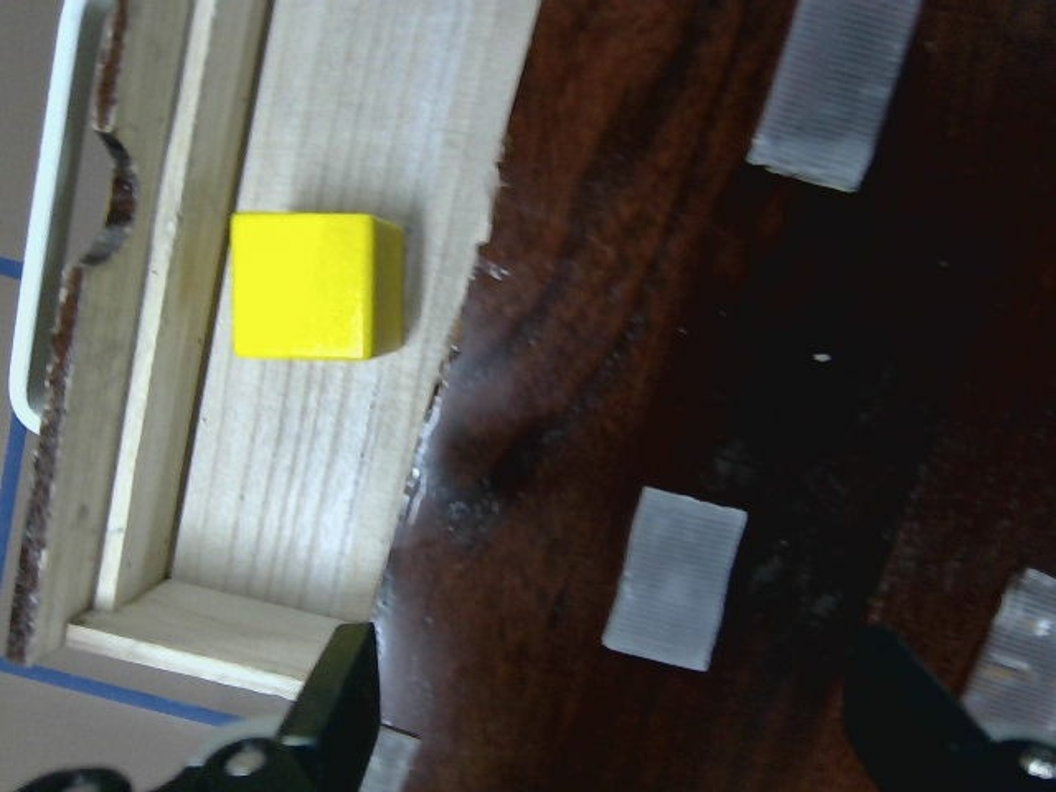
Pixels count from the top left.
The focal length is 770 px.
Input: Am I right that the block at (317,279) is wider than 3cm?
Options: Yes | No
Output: Yes
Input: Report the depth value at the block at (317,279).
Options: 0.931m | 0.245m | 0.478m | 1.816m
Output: 0.245m
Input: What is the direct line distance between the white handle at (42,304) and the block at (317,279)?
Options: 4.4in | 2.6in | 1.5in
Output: 4.4in
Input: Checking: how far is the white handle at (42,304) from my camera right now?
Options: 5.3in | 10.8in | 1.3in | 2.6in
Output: 10.8in
